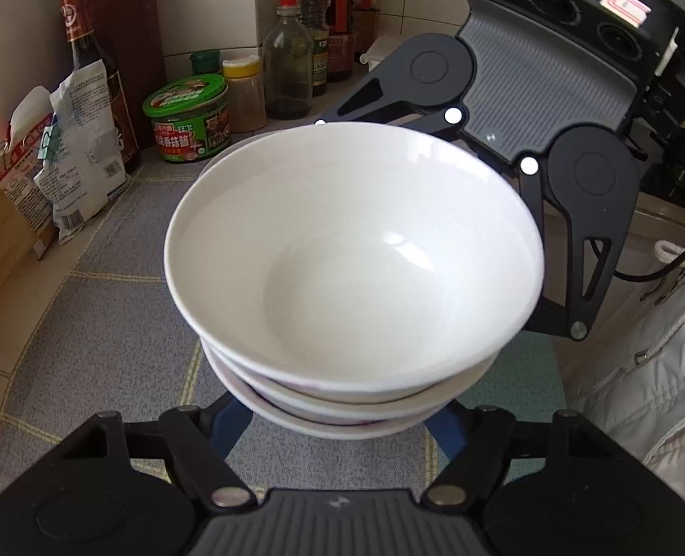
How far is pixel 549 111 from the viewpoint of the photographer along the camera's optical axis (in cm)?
12.2

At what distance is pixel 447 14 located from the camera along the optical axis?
69.0 centimetres

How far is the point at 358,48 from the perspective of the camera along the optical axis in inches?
26.32

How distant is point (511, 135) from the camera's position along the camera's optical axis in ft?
0.431

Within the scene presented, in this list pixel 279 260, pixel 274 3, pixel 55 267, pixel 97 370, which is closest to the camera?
pixel 279 260

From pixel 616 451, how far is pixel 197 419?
0.369ft

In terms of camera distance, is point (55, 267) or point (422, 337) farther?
point (55, 267)

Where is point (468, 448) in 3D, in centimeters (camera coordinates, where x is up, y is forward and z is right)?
(-3.8, 7.4, 2.9)

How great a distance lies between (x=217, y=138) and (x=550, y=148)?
372 millimetres

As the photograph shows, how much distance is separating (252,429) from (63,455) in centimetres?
15.0

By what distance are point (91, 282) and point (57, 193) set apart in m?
0.106

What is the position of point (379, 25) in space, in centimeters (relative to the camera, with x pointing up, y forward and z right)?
(60.9, 73.0, 9.0)

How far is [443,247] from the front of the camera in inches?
5.39

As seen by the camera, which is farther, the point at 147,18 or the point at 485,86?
the point at 147,18

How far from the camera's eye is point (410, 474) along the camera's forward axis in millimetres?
187

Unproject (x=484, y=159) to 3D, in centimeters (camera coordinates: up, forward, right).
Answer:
(5.1, 14.3, 6.0)

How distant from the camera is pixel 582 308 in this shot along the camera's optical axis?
123 mm

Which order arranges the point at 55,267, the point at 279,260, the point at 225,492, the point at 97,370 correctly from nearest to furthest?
the point at 225,492, the point at 279,260, the point at 97,370, the point at 55,267

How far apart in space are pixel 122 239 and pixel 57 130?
0.449ft

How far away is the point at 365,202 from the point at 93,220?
0.332m

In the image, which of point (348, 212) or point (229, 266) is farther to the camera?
point (348, 212)

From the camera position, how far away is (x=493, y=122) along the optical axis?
5.30 inches

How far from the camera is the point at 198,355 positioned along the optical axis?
232 millimetres
